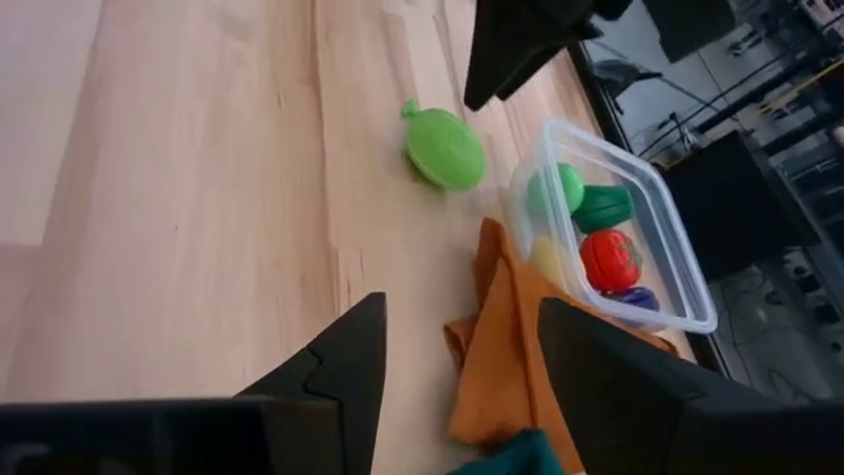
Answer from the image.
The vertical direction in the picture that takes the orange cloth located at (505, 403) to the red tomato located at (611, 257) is up.
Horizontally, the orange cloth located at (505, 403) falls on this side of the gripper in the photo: right
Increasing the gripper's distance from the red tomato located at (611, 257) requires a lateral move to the left.
